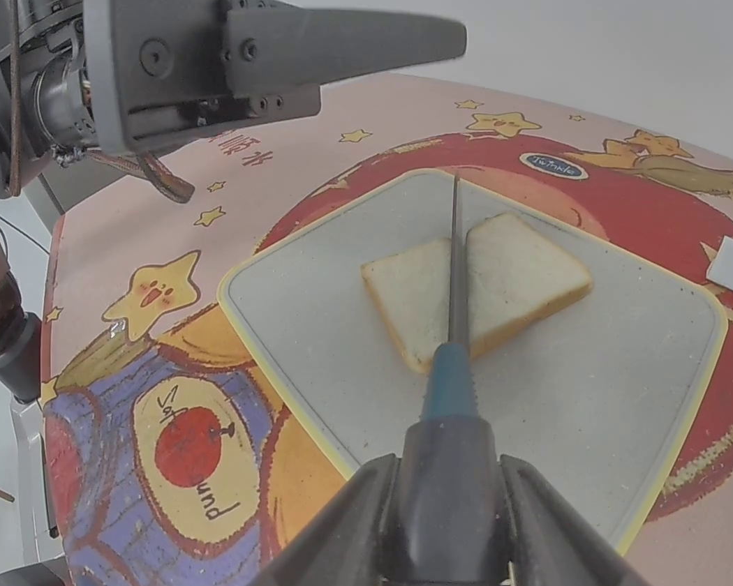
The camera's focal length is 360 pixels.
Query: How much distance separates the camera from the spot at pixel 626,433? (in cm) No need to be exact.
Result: 12 centimeters
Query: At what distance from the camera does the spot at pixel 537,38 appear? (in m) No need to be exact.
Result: 0.36 meters
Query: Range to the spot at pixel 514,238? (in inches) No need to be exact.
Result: 8 inches
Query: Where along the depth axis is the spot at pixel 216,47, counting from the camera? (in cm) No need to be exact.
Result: 11 centimeters
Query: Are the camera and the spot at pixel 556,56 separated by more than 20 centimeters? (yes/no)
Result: yes
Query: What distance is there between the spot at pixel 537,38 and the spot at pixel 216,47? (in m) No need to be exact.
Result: 0.43 meters
